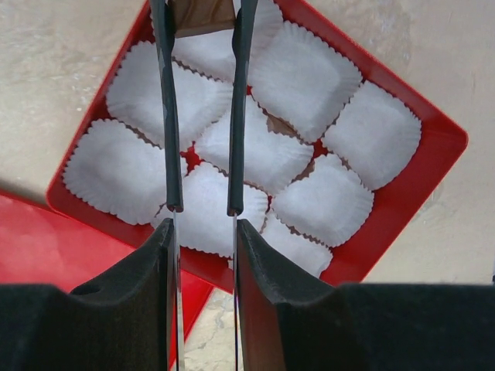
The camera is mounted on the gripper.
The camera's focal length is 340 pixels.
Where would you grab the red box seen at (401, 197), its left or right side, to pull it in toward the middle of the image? left
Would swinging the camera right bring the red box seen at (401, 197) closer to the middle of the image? yes
